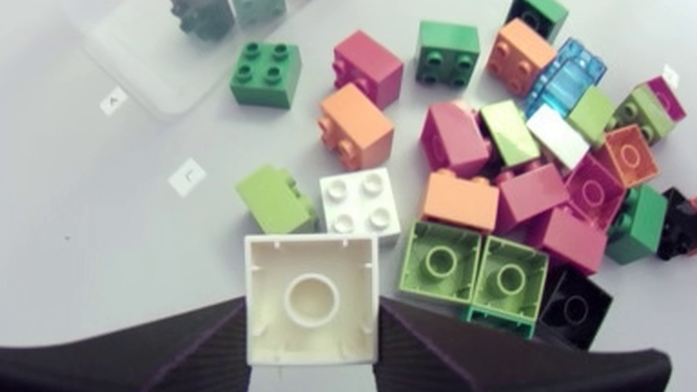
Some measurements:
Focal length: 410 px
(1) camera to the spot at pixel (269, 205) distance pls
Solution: 17.0 cm
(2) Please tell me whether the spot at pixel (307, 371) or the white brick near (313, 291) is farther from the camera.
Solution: the spot at pixel (307, 371)
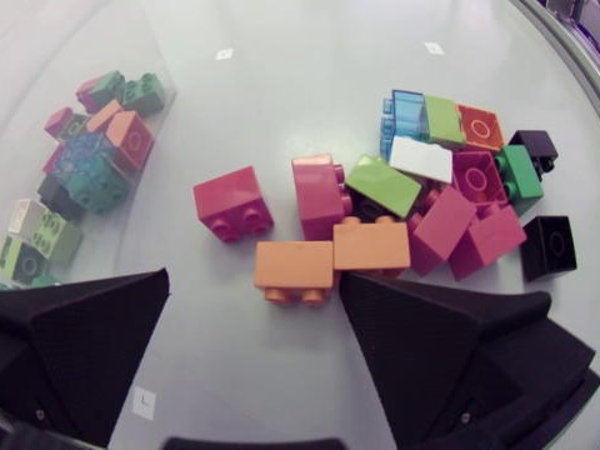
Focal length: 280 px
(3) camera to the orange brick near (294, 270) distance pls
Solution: 11.1 cm
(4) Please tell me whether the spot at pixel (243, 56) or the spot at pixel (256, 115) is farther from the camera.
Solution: the spot at pixel (243, 56)
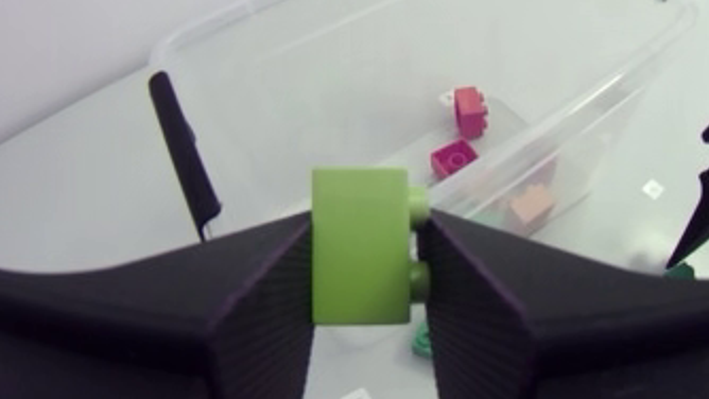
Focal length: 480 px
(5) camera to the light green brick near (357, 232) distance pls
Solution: 9.5 cm
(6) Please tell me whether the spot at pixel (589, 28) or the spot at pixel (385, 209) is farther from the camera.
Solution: the spot at pixel (589, 28)
